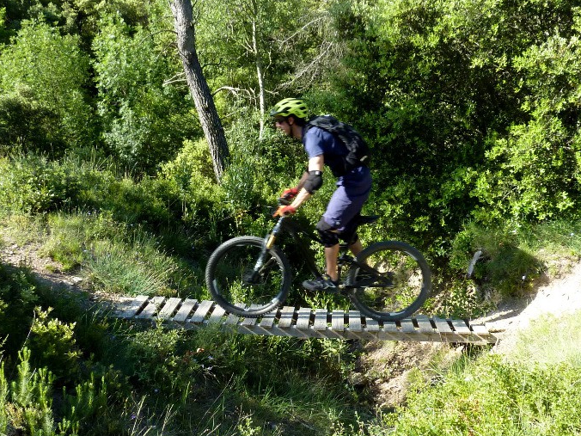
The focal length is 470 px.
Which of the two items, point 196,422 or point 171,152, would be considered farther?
point 171,152

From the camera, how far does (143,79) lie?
15.9m

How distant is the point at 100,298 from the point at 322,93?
15.7ft

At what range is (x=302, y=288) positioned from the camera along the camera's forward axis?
26.9 ft

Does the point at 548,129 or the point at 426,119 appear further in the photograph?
the point at 426,119

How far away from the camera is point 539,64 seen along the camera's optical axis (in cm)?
632

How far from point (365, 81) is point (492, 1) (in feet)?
6.82

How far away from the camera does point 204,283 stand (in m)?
7.57

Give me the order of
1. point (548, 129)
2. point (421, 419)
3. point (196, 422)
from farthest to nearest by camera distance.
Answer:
point (548, 129) > point (196, 422) > point (421, 419)

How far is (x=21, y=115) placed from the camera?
14.0 meters

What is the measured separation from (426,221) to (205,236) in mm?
4243

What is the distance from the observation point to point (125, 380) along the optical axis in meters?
4.46

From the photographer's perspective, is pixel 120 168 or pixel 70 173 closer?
pixel 70 173

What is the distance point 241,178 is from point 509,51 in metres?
4.94

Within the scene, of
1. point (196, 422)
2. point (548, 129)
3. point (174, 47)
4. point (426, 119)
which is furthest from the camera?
point (174, 47)

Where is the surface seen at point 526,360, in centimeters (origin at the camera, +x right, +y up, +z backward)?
(229, -138, -448)

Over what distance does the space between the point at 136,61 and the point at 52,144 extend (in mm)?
3713

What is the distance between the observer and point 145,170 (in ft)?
47.8

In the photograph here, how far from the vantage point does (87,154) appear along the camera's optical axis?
12916 millimetres

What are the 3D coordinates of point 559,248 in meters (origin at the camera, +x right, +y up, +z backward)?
(3.52, -0.40, -6.08)

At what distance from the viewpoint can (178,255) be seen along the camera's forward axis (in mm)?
8209

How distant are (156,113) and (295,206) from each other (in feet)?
39.1

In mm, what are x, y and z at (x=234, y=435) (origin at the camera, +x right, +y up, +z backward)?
(-540, -2096, -4479)
